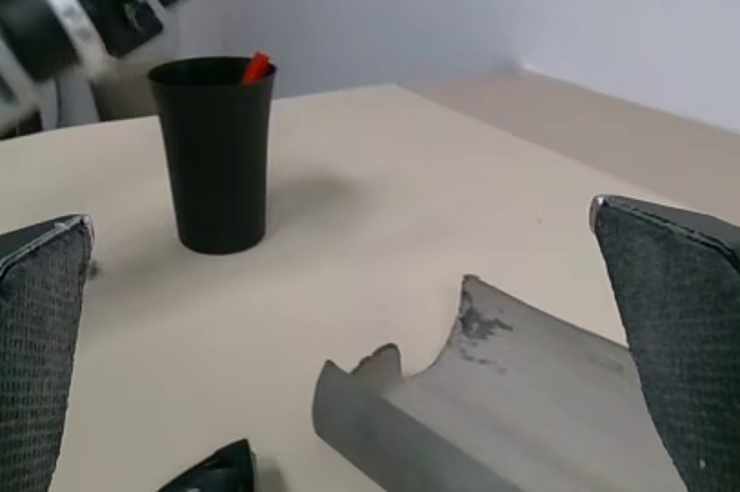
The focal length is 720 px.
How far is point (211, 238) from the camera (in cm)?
46.0
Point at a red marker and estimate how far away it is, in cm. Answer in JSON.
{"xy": [257, 68], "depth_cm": 45.6}
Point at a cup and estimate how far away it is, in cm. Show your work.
Position in the image: (204, 171)
Edges: (166, 155), (266, 155)
Apparent span = 266 − 166 = 100 px
Actual span ≈ 6.4 cm
Distance from the camera = focal length × actual span ÷ apparent span = 720 × 6.4 ÷ 100 = 46.1 cm
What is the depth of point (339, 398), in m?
0.291
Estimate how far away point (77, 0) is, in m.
0.323
